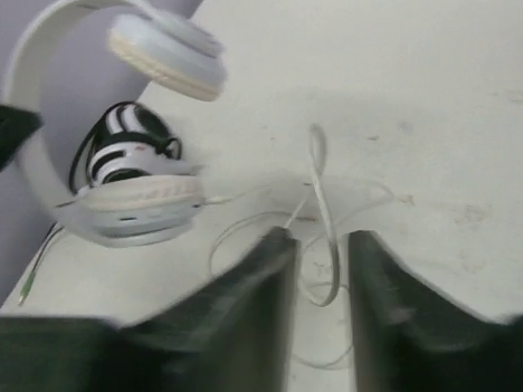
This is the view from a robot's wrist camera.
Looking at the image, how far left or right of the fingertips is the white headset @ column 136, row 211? Probably 0.137 m left.
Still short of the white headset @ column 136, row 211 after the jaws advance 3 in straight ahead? yep
